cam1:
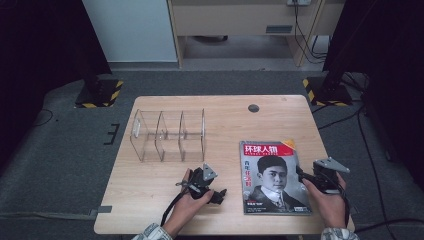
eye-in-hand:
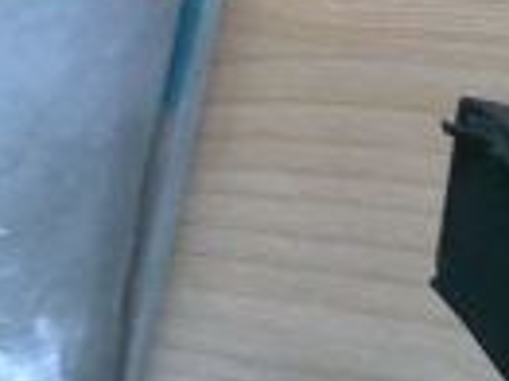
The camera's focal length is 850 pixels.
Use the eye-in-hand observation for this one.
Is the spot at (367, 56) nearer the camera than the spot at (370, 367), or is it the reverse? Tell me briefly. I'd say the spot at (370, 367).
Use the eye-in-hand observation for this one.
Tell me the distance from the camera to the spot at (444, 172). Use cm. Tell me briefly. The spot at (444, 172) sits about 16.5 centimetres away.
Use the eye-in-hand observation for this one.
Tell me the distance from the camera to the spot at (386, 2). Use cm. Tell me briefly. The depth is 18.4 centimetres.
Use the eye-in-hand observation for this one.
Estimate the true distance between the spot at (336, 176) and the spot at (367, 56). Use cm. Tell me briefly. Looks like 3.0 centimetres.
